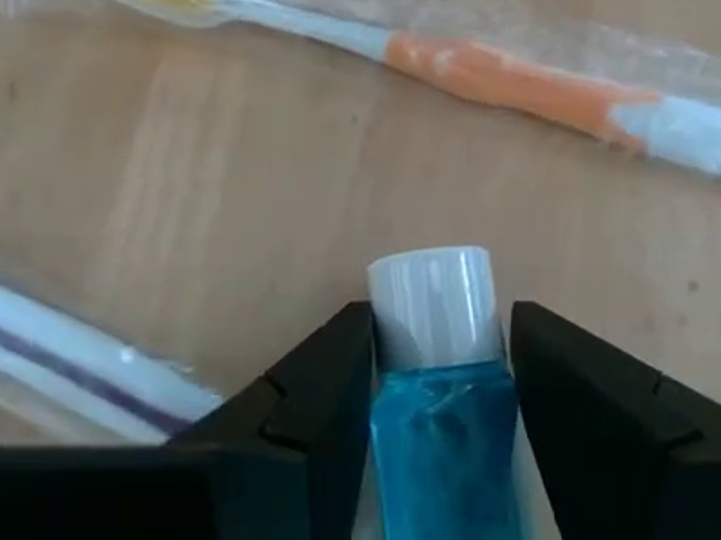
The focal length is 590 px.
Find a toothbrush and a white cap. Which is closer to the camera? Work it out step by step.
Toothbrush: at (676, 129), depth: about 12.8 cm
White cap: at (430, 285), depth: about 9.3 cm
Depths: 9.3 < 12.8
Closer to the camera: white cap
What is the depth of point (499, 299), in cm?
11.8
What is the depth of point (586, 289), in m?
0.121
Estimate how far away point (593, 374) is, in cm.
7.5
